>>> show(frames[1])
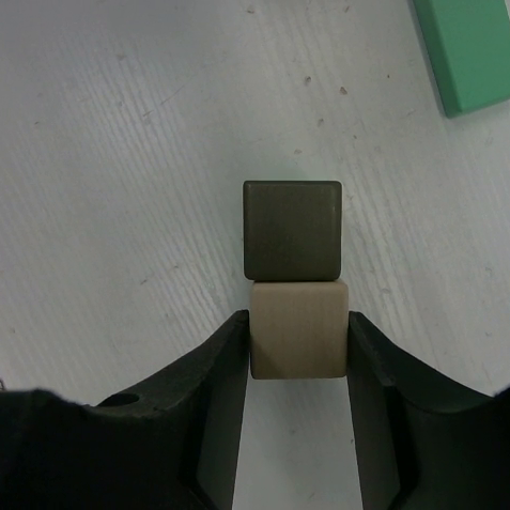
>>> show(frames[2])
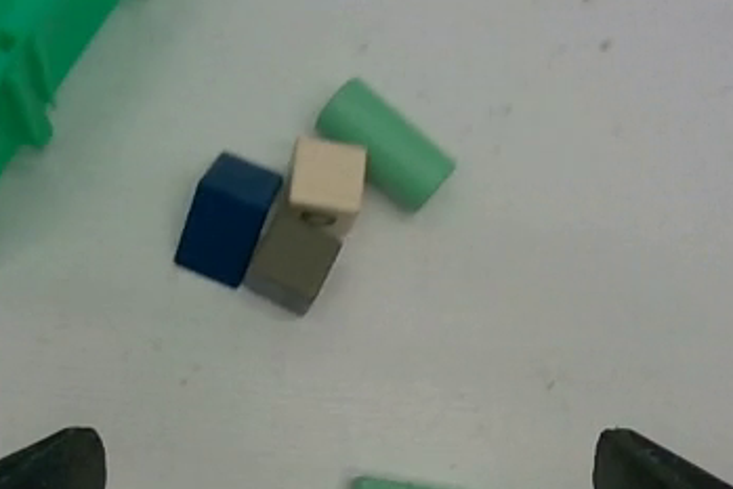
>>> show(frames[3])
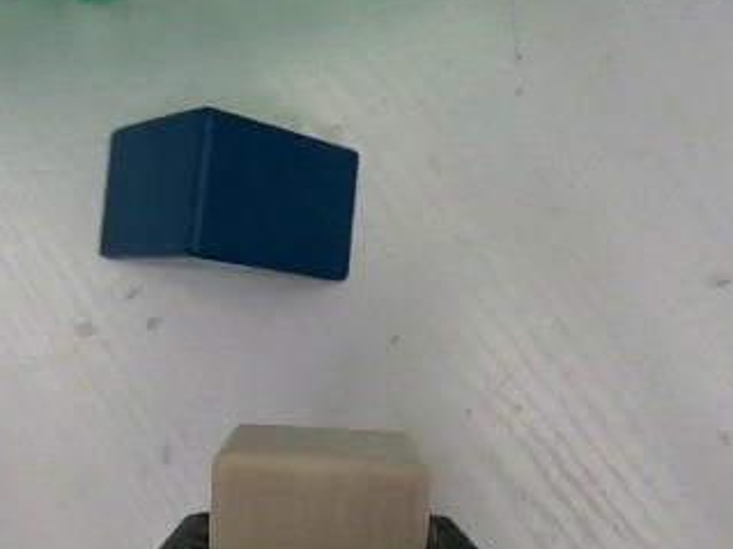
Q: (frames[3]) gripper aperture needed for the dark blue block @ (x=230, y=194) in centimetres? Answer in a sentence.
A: A gripper closing on the dark blue block @ (x=230, y=194) needs an opening of about 3.0 centimetres.
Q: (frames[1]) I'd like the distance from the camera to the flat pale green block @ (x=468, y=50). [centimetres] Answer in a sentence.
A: The camera depth at the flat pale green block @ (x=468, y=50) is 16.4 centimetres.
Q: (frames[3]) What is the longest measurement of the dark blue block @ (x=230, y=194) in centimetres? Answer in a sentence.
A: Based on the photo, the length of the dark blue block @ (x=230, y=194) is estimated at 5.7 centimetres.
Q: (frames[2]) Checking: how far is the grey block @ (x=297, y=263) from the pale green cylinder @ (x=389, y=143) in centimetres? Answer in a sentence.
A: The real-world distance between the grey block @ (x=297, y=263) and the pale green cylinder @ (x=389, y=143) is approximately 6.7 centimetres.
